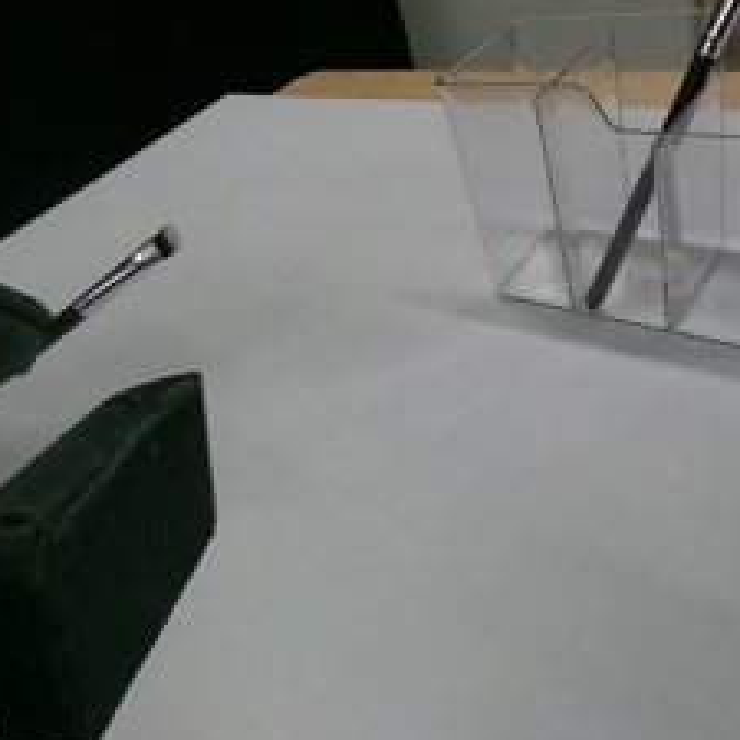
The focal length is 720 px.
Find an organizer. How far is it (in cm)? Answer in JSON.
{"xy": [557, 93], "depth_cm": 23.2}
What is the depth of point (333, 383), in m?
0.310
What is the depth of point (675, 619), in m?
0.195
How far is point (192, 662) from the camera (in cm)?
22.5
